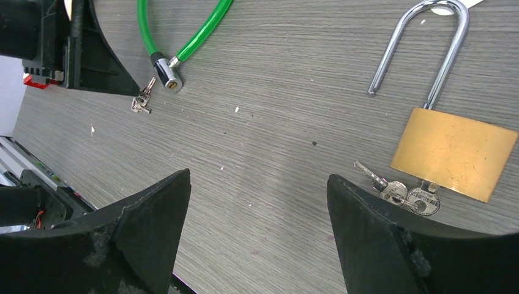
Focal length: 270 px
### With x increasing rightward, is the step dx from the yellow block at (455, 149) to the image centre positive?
No

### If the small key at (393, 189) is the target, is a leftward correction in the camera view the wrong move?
Yes

